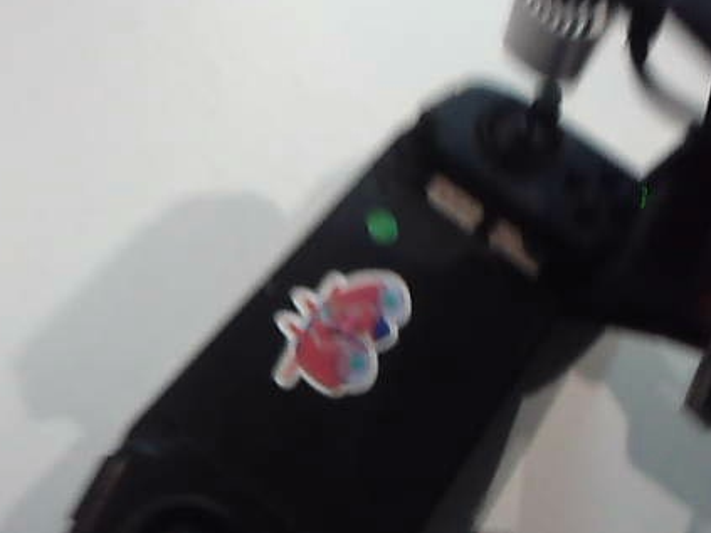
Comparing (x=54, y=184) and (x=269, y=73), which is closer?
(x=54, y=184)

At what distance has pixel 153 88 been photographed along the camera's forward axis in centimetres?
26.9

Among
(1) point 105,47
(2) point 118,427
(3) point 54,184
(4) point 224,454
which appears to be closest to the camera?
(4) point 224,454

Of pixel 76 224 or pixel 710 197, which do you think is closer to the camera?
pixel 710 197

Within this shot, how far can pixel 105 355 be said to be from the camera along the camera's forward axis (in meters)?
0.230

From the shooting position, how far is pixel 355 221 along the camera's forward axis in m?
0.245

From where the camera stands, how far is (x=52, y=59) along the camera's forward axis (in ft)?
0.856

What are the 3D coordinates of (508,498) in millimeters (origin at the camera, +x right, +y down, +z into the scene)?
(50, 77, 254)

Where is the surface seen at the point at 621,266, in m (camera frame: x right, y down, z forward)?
(0.080, 0.000, 0.236)

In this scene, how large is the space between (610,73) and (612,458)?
0.164 m

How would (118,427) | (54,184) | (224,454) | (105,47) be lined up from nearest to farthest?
1. (224,454)
2. (118,427)
3. (54,184)
4. (105,47)

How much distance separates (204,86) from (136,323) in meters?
0.093

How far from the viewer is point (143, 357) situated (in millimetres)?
233

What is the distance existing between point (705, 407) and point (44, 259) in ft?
0.633

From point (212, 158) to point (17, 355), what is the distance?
0.093 meters

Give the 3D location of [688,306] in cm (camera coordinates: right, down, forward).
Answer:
(9.3, 1.1, 22.1)

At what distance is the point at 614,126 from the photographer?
327 mm

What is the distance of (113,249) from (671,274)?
169 millimetres

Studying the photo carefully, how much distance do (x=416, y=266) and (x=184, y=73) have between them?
0.112 meters

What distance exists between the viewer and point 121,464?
18.8cm

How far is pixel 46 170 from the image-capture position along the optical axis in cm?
24.6

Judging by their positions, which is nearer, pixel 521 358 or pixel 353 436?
pixel 353 436

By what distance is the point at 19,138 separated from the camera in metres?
0.247
